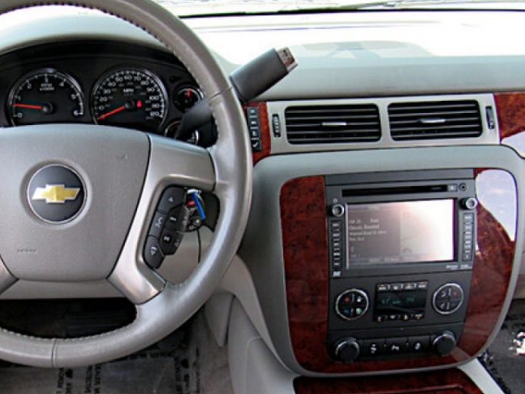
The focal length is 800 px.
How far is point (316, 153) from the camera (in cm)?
105.6
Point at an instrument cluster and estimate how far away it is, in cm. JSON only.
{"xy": [74, 90], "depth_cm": 110.8}
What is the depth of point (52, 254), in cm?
86.8
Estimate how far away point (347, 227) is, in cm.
102.0
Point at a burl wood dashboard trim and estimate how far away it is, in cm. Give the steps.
Location: (316, 271)
Endpoints: (286, 284), (514, 257)
Size in pixels = √((514 − 286)² + (284 − 257)²) = 230 px
Real size ≈ 29.7 cm
Distance from the camera = focal length × real size ÷ size in pixels = 800 × 29.7 ÷ 230 = 103.3 cm
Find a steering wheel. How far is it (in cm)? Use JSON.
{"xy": [19, 174], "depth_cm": 86.2}
